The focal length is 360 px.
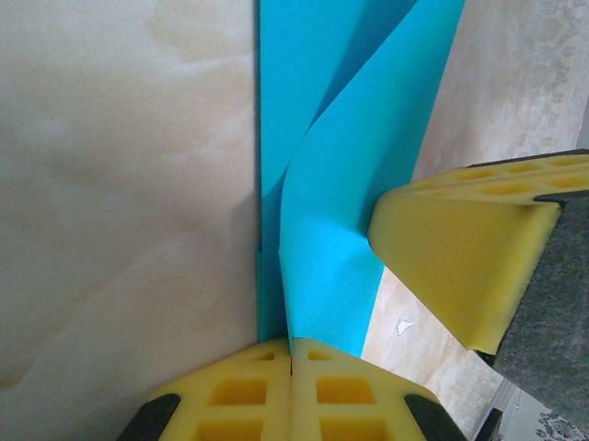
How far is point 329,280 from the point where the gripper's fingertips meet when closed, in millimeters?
22

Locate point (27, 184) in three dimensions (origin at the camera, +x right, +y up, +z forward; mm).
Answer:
(-34, 5, 46)

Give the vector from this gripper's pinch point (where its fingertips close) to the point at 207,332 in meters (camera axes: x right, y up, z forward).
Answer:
(-0.017, 0.012, -0.019)

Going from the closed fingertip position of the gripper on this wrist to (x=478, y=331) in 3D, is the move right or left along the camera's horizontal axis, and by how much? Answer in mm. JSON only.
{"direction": "right", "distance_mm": 38}

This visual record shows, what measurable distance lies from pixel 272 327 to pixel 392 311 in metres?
0.071

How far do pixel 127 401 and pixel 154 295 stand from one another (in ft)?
0.065

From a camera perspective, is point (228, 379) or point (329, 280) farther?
point (329, 280)

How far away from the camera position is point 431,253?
81mm

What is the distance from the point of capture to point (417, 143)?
0.109 meters

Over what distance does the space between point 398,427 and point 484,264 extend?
36 millimetres

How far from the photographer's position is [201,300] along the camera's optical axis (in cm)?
7.1

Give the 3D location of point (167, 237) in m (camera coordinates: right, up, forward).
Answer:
(-0.021, -0.002, 0.063)

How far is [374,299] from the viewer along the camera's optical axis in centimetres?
11.2

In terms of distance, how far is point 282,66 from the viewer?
0.232 ft

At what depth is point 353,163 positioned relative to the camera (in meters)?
0.091

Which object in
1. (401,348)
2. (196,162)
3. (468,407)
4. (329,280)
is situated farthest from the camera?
(468,407)

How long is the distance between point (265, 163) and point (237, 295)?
0.029m

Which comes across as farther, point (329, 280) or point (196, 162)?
point (329, 280)

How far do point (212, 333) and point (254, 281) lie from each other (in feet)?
0.047

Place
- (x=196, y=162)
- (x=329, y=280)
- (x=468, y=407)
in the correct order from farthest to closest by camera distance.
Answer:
1. (x=468, y=407)
2. (x=329, y=280)
3. (x=196, y=162)

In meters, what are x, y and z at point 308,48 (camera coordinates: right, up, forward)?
(0.004, 0.036, 0.074)

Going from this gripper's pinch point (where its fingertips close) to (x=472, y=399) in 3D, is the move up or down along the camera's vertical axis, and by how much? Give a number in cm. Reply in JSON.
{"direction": "down", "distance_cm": 11.7}

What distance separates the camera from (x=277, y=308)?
0.086 m

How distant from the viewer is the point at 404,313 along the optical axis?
0.151 m

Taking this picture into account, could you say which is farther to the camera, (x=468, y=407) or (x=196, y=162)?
(x=468, y=407)

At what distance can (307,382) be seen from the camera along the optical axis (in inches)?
2.70

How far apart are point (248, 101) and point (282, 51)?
0.039 ft
